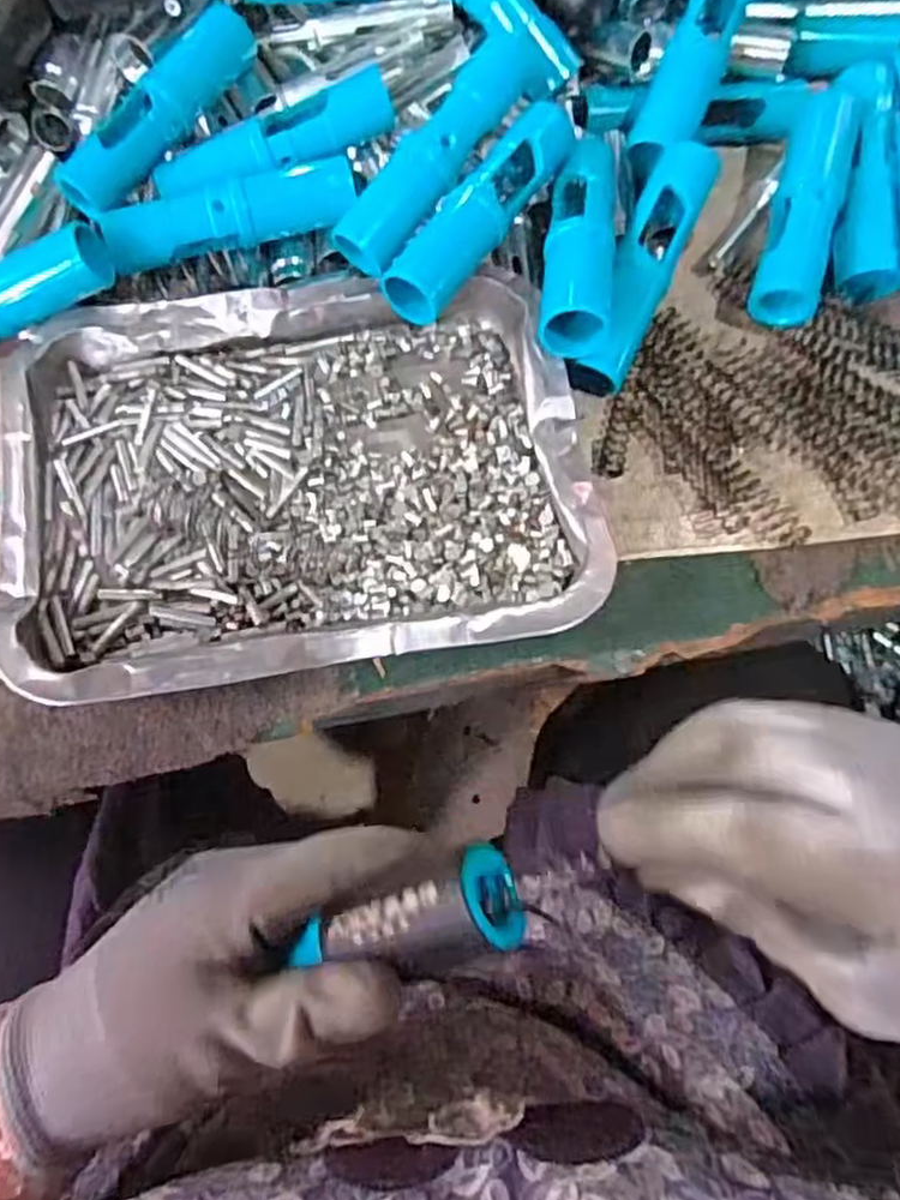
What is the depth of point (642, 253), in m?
0.367
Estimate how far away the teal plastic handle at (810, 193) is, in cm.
39.7
